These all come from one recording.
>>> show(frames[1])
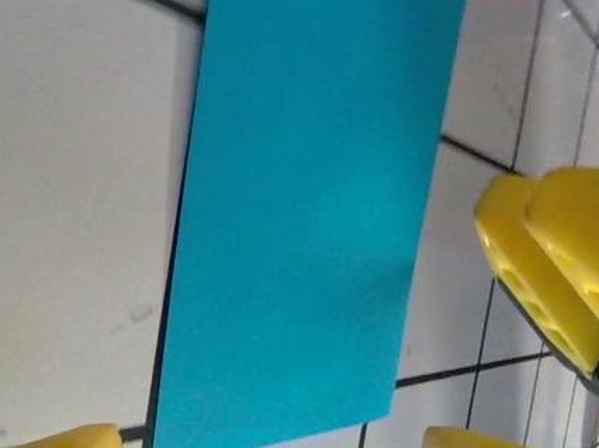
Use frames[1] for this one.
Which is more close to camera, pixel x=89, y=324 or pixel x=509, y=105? Pixel x=89, y=324.
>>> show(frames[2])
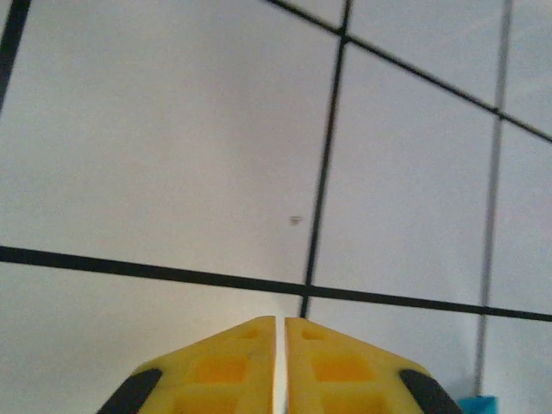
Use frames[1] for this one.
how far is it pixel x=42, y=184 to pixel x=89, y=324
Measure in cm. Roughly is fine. 3 cm.
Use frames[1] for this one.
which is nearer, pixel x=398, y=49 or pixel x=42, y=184 Pixel x=42, y=184.
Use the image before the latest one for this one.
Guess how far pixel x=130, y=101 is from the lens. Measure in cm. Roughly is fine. 12 cm.
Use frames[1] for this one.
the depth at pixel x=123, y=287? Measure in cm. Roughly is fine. 12 cm.
